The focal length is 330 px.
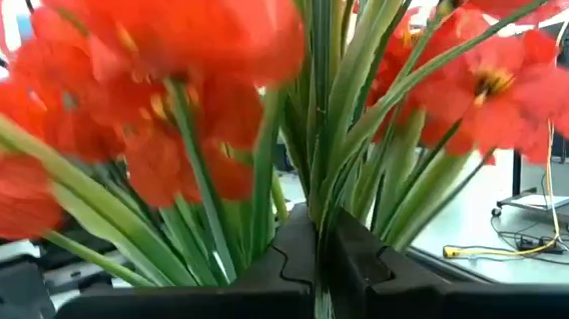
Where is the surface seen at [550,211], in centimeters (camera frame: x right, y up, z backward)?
(205.1, -40.2, -244.6)

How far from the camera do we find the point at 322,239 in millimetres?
87

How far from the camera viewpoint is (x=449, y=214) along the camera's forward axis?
2.950m

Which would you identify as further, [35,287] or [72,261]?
[72,261]

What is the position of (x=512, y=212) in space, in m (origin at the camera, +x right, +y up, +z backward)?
(1.998, -0.466, -2.789)

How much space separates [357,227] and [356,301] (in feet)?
0.072

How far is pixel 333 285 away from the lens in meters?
0.084

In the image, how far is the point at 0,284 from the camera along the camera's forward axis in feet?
0.630

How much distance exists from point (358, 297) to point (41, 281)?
0.739ft

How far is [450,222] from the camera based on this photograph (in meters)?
2.777

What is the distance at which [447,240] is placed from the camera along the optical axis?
244.7 centimetres

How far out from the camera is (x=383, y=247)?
7.3 centimetres

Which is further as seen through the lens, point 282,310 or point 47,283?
point 47,283

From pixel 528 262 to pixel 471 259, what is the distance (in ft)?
1.066

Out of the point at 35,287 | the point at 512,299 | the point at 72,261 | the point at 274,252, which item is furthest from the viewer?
the point at 72,261

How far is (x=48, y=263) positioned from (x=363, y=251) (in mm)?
239

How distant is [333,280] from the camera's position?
3.30 inches

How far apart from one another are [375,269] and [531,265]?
254.6 cm

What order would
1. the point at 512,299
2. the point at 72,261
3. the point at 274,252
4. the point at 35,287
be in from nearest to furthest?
the point at 512,299 → the point at 274,252 → the point at 35,287 → the point at 72,261

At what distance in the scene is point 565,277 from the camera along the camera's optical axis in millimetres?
1823

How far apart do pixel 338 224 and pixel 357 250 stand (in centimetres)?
1.6

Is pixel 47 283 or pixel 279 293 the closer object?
pixel 279 293

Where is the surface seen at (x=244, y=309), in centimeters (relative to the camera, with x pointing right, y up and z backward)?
(-0.4, -1.6, -3.4)
